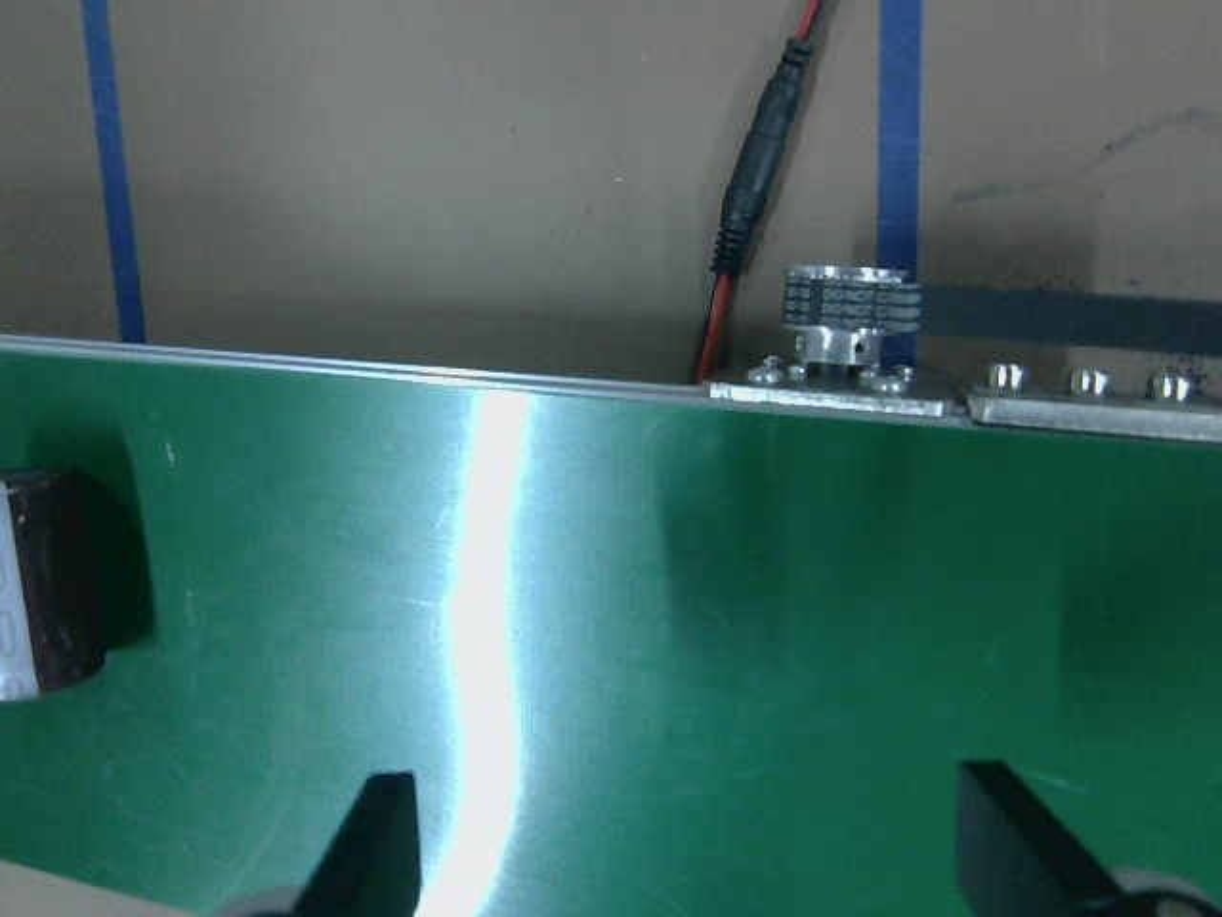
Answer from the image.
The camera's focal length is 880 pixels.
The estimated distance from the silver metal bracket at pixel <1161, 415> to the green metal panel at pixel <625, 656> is 0.115 m.
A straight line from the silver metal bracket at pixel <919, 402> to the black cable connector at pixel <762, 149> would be 0.091 m long.
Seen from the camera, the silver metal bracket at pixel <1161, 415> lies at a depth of 0.157 m.
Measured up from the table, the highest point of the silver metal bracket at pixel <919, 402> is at 0.069 m.
